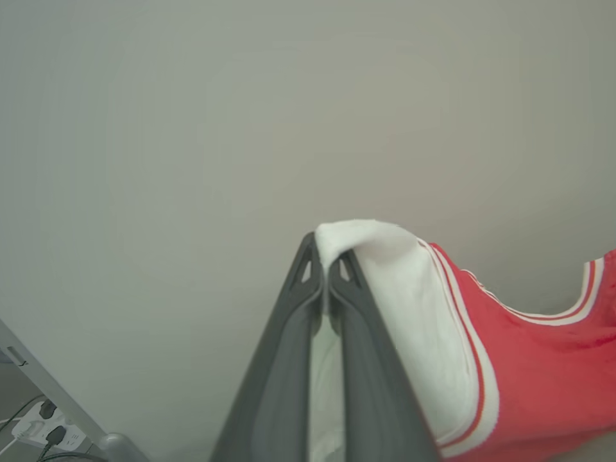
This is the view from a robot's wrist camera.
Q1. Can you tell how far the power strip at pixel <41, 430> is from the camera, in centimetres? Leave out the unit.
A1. 72.7

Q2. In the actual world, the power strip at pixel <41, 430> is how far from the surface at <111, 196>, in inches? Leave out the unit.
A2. 31.6

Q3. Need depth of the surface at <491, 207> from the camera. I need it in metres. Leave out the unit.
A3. 0.390

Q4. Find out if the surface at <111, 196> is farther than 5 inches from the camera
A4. Yes.

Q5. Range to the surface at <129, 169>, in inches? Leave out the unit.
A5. 11.4

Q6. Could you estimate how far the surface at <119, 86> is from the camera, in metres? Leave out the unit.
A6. 0.258

